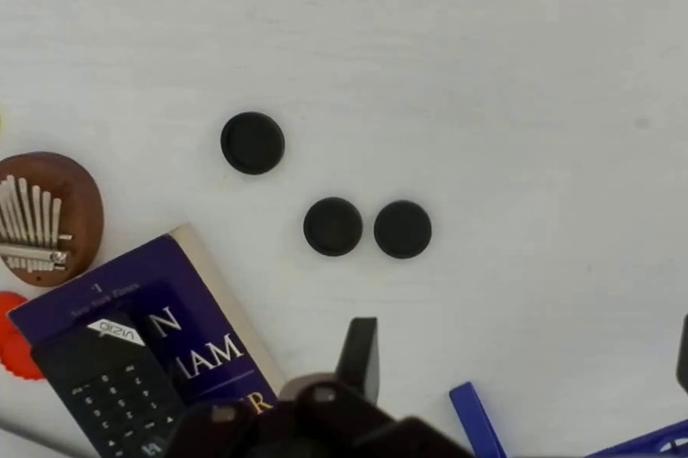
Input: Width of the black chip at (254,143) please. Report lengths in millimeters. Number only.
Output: 32
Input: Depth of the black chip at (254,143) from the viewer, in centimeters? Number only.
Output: 29.3
